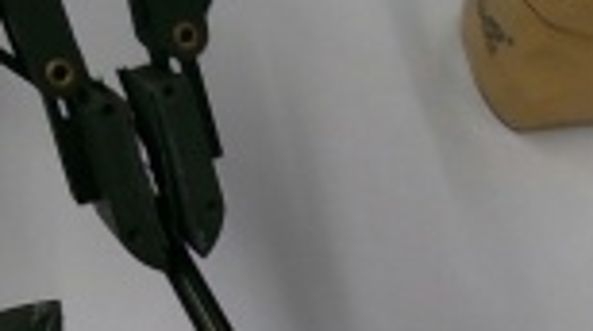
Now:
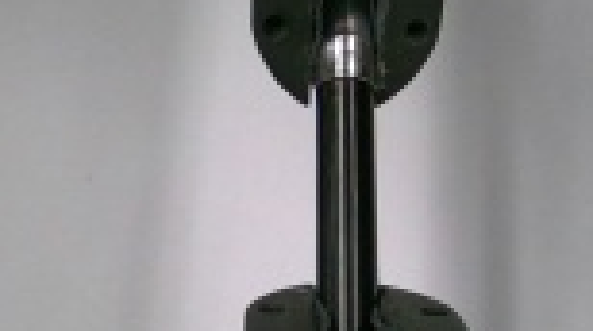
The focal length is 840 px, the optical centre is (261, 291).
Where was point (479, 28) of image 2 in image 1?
hidden
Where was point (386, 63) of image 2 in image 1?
moved
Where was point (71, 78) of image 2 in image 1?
out of view
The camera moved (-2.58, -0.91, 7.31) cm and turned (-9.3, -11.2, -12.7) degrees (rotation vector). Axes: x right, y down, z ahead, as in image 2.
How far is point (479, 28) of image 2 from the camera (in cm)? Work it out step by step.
In image 1: hidden, so can't triangulate
Depth by eye ≈ 24.4 cm
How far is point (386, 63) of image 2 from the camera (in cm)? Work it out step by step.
In image 1: it moved, so can't triangulate
Depth by eye ≈ 11.1 cm
